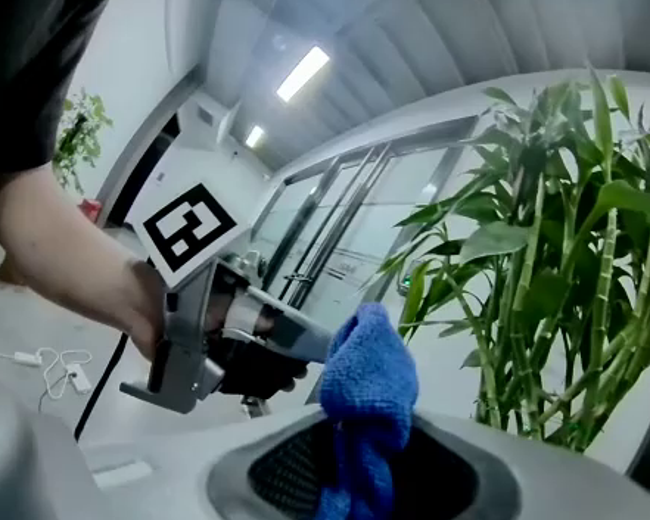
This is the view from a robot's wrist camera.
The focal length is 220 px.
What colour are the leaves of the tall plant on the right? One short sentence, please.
The leaves are green.
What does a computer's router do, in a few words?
Directs data between networks
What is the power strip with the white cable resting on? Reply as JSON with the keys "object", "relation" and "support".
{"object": "power strip", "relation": "on", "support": "floor"}
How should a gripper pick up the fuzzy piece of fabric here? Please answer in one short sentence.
Pinch a raised fold of the fabric firmly and lift it slowly so it doesn't slip or snag.
How far is the spot at <294, 280> located from the blue cloth at <369, 366> in meters? Leave out the unit.
1.83
